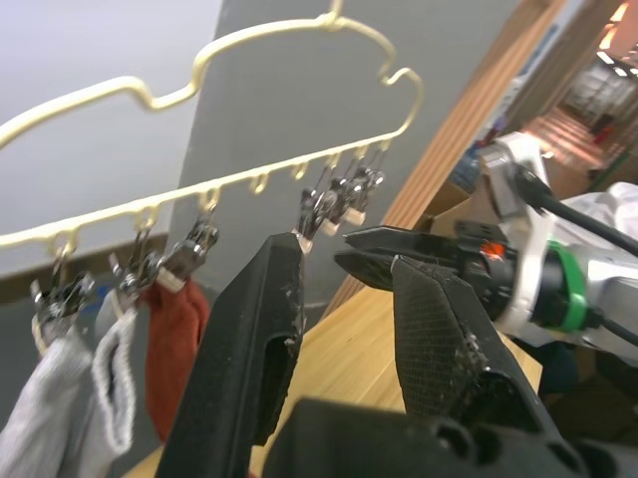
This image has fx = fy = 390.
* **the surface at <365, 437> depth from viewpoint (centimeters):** 4.5
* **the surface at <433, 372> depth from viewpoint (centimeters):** 7.2
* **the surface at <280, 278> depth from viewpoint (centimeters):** 7.5
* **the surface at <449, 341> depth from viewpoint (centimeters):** 6.9
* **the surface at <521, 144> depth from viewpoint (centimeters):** 21.5
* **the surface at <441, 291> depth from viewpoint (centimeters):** 7.7
